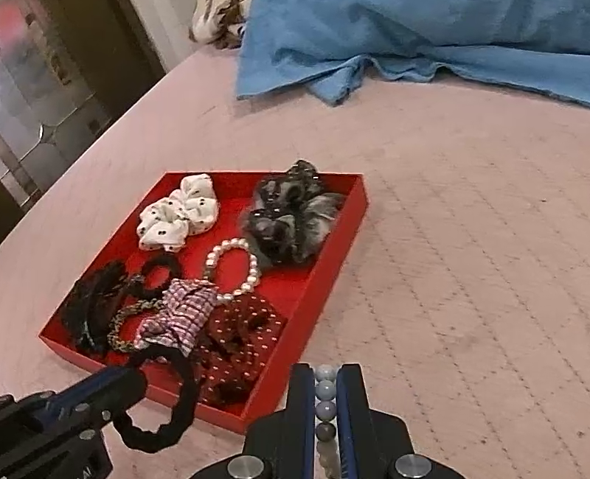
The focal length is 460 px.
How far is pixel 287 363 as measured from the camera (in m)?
0.300

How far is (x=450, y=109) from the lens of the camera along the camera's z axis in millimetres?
494

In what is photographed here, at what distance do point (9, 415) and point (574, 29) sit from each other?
0.630 metres

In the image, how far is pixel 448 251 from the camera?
34.7cm

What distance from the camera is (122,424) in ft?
0.654

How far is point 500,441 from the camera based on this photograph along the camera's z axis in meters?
0.230

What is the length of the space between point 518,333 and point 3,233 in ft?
3.557

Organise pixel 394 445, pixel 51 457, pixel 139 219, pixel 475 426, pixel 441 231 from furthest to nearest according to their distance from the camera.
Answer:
1. pixel 139 219
2. pixel 441 231
3. pixel 475 426
4. pixel 51 457
5. pixel 394 445

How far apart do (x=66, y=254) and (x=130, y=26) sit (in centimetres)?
88.6

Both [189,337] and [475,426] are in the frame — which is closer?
[475,426]

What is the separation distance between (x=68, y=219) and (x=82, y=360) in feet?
1.046

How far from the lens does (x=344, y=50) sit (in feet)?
1.983

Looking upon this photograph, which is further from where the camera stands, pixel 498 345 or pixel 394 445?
pixel 498 345

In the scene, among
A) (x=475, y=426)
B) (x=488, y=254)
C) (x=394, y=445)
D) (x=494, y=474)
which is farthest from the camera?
(x=488, y=254)

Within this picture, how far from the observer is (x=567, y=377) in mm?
242

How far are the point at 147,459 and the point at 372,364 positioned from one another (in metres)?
0.176

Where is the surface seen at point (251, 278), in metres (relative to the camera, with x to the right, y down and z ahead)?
(-0.036, 0.032, 0.375)

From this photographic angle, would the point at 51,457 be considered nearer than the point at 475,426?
Yes

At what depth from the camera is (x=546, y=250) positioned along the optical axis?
0.316m

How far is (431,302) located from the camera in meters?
0.319

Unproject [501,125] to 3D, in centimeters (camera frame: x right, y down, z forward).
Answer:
(22.1, -12.5, 44.2)

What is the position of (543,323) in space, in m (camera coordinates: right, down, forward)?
(0.171, 0.057, 0.274)

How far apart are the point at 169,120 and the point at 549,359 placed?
0.652 metres
